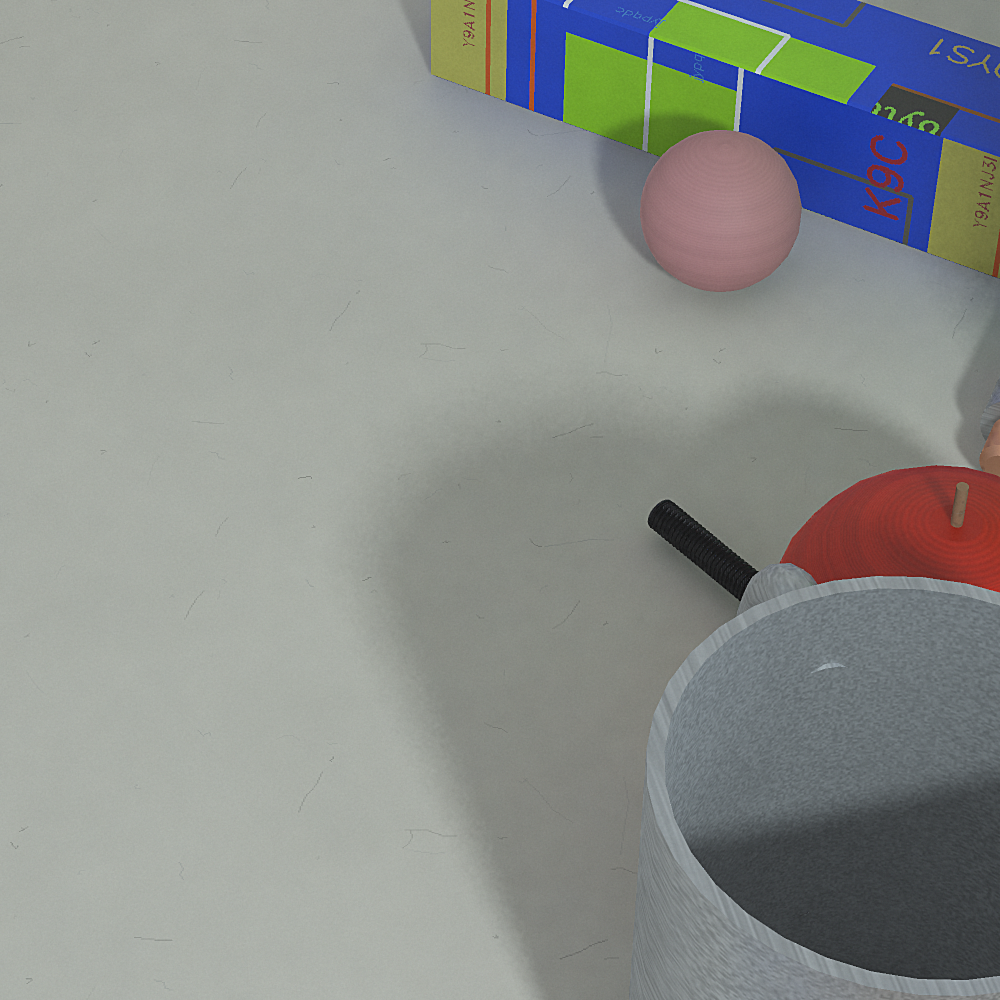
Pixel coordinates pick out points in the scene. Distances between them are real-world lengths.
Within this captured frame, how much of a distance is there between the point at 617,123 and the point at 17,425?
18.3 centimetres

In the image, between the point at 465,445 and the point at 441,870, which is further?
the point at 465,445

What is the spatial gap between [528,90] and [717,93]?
0.06 metres

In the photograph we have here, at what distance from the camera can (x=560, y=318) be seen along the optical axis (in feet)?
2.47

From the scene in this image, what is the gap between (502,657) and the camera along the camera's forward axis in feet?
2.20

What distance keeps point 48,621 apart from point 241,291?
4.69 inches

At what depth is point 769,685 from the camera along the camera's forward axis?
53.7cm

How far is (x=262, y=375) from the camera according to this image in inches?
28.95

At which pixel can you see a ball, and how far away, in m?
[720,210], 0.731 m

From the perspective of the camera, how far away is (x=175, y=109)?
0.81 meters

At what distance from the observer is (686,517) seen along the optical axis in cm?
68.9

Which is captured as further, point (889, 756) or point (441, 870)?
point (441, 870)

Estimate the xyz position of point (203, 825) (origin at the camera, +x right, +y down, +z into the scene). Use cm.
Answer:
(-6.2, 6.8, 63.5)

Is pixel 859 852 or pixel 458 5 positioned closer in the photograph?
pixel 859 852

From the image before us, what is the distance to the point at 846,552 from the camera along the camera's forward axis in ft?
2.00

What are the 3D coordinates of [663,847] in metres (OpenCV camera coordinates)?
(0.026, 0.056, 0.489)

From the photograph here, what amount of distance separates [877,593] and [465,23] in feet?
1.04

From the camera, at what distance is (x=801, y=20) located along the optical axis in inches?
30.63
